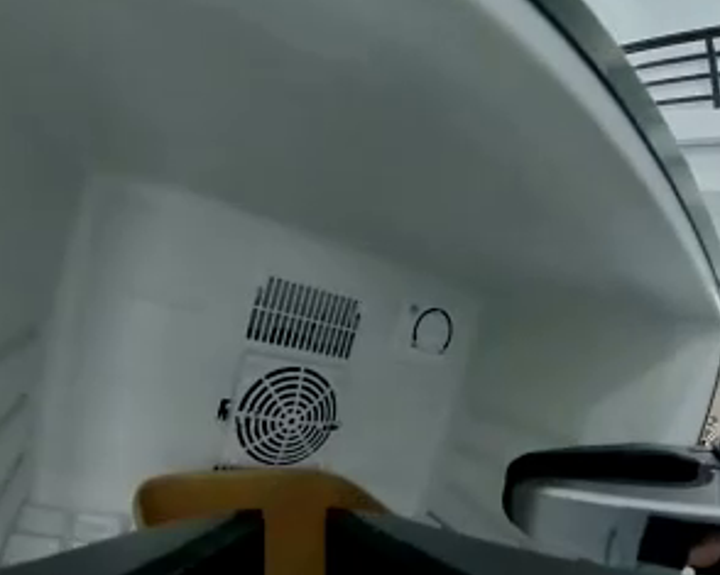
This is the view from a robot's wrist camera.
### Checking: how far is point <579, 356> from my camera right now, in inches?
Roughly 10.6 in

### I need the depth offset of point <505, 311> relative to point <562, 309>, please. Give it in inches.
Roughly 1.8 in

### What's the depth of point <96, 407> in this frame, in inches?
Roughly 7.6 in

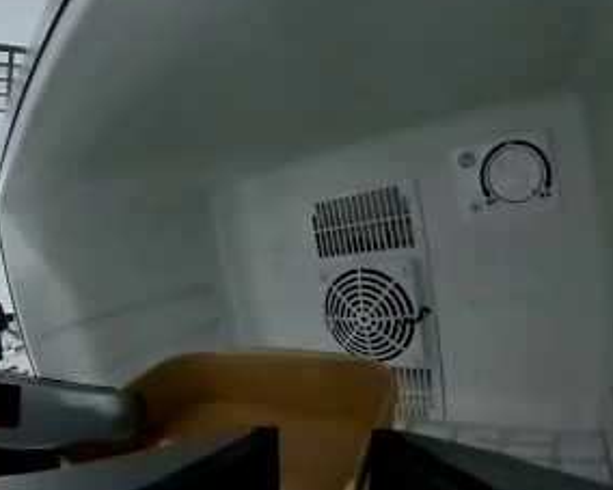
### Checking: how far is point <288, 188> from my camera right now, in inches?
Roughly 11.6 in

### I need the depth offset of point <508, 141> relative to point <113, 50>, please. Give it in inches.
Roughly 3.8 in

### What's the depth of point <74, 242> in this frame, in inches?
Roughly 9.4 in

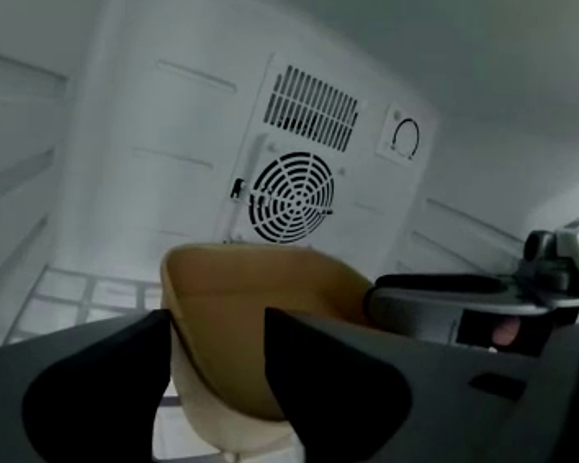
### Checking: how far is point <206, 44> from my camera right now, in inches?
Roughly 4.9 in

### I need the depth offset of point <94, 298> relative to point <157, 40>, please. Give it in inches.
Roughly 0.9 in

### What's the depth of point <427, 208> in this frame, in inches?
Roughly 11.3 in

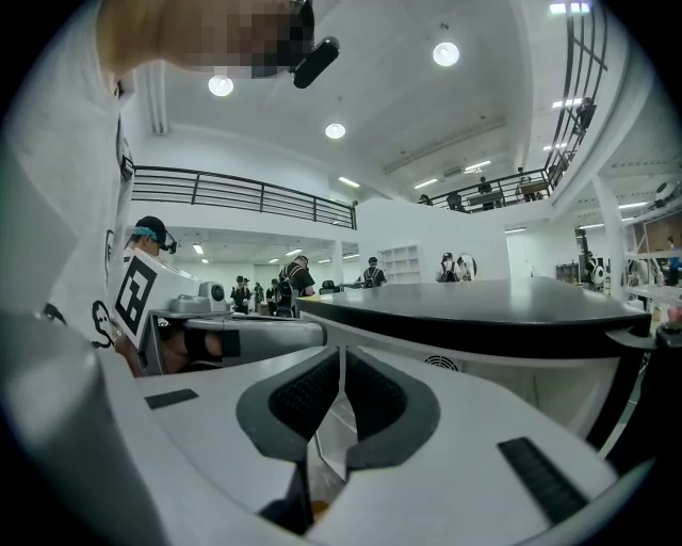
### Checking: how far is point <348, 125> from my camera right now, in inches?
Roughly 138.1 in

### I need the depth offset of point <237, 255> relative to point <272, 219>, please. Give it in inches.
Roughly 40.5 in

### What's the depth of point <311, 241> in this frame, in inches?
Roughly 181.7 in

